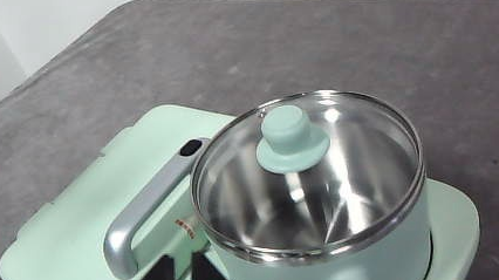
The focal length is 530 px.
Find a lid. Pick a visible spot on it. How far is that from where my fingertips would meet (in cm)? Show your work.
Where the fingertips would meet: at (184, 271), depth ≈ 12.3 cm
Lid: at (339, 182), depth ≈ 36.8 cm
Ahead = object depth - fingertip depth = 36.8 - 12.3 = 24.5 cm
Right of the fingertips ≈ 11.0 cm
Down from the fingertips ≈ -0.4 cm
Total distance = sqrt(ahead^2 + right^2 + down^2) = sqrt(24.5^2 + 11.0^2 + (-0.4)^2) = 26.9 cm
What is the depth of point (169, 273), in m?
0.109
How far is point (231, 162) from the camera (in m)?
0.407
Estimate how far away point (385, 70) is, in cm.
65.1
